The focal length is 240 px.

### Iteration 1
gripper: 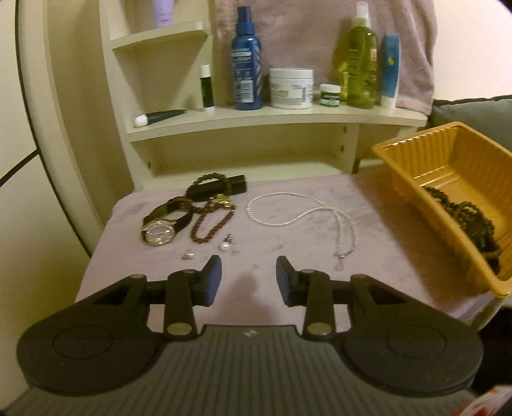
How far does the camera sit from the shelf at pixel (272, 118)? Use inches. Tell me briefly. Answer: 11 inches from the camera.

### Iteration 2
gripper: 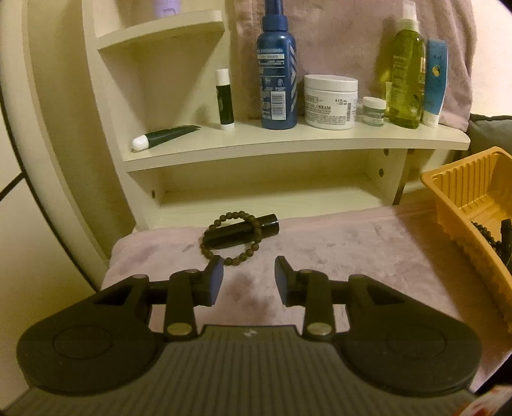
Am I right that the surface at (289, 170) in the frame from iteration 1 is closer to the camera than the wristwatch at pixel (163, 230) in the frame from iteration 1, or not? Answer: No.
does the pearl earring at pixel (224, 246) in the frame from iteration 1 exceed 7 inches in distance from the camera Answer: Yes.

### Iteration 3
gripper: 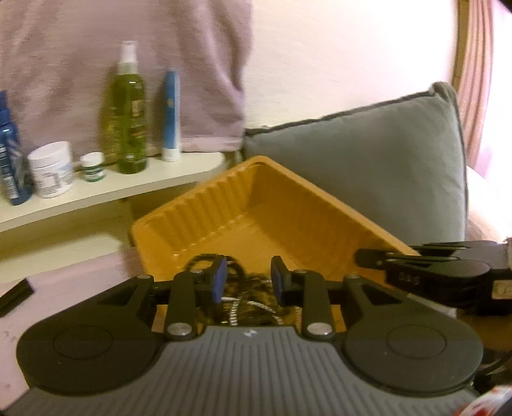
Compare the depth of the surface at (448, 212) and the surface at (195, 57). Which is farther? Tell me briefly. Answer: The surface at (195, 57) is deeper.
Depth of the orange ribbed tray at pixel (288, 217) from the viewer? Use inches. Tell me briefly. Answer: Estimated at 13 inches.
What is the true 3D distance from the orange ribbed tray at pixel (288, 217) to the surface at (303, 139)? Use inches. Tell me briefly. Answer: Just about 5 inches.
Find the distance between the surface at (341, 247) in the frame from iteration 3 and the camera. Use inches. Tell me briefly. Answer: Maybe 10 inches.
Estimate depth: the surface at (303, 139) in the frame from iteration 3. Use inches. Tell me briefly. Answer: Roughly 14 inches.
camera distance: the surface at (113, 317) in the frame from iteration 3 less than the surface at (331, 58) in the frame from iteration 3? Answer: Yes.
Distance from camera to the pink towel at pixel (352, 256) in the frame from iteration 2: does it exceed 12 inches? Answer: No.
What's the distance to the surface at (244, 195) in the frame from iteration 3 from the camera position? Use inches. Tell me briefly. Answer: That's 14 inches.
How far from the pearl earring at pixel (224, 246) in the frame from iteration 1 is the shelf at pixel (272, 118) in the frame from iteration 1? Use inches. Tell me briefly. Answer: About 7 inches apart.
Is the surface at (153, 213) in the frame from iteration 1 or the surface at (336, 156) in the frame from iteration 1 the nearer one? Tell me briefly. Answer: The surface at (153, 213) in the frame from iteration 1 is closer to the camera.
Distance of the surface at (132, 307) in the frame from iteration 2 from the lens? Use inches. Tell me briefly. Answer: Around 3 inches.
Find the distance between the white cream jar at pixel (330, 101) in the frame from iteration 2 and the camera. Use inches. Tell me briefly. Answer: It's about 9 inches away.
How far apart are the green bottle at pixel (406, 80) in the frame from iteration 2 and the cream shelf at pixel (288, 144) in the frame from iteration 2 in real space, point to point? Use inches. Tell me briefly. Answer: I get 7 inches.
